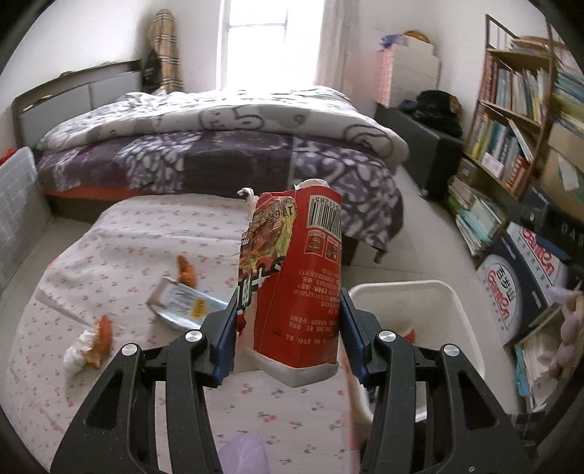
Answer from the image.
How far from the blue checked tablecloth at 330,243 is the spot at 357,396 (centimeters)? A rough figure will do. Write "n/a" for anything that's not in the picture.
n/a
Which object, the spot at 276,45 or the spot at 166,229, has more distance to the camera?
spot at 276,45
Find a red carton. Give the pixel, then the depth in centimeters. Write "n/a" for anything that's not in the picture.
295,277, 9 cm
